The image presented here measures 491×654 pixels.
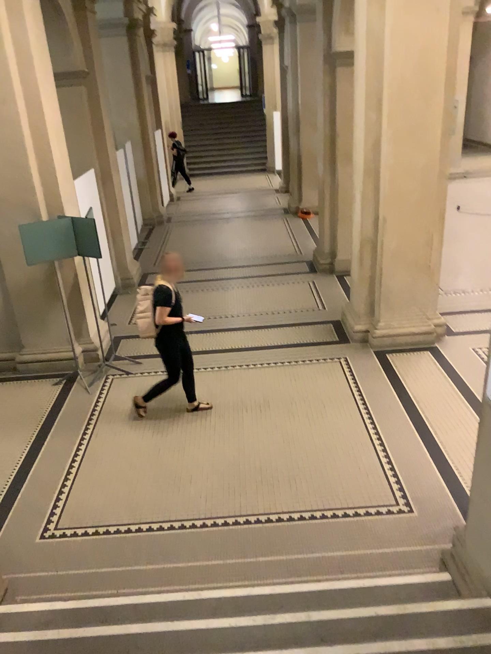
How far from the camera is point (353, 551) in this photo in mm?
3652

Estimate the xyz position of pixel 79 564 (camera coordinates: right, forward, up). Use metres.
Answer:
(-1.13, 3.71, -1.67)

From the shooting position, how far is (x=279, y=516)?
4012 millimetres

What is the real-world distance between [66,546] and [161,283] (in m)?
2.20

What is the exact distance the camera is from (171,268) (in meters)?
4.81

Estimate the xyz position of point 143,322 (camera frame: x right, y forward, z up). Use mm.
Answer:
(-893, 4797, -18)

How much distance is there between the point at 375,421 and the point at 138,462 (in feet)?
7.08

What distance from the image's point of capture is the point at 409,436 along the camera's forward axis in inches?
187

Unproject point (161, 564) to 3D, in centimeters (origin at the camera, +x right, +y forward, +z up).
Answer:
(-56, 365, -164)

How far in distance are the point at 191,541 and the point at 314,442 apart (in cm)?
145

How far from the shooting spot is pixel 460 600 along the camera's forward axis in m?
2.97

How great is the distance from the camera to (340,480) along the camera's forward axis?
14.1 feet

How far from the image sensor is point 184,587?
11.0 ft

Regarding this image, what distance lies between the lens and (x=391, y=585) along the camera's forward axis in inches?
127

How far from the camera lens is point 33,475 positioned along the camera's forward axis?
458cm

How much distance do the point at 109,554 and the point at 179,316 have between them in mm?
1991

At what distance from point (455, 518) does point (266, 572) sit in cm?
142
